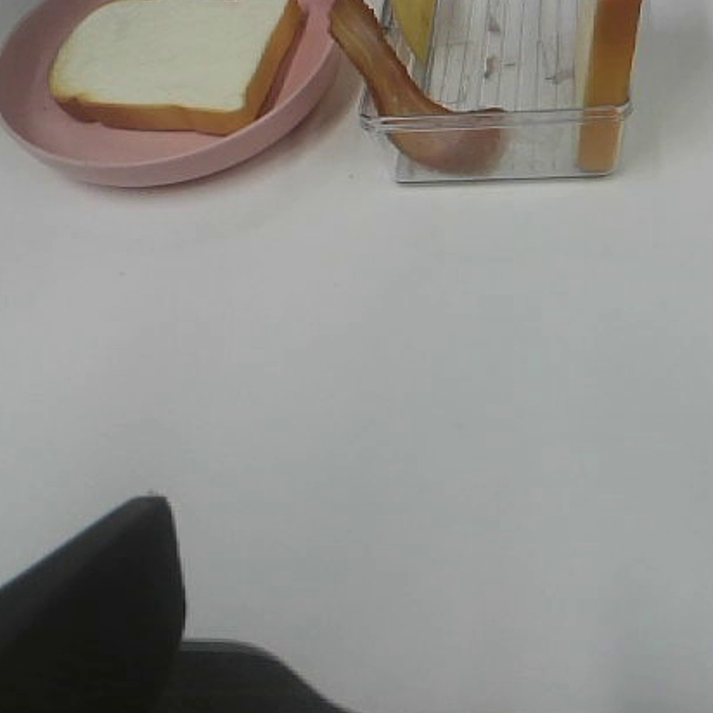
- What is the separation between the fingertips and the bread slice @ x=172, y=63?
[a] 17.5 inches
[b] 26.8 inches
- [a]
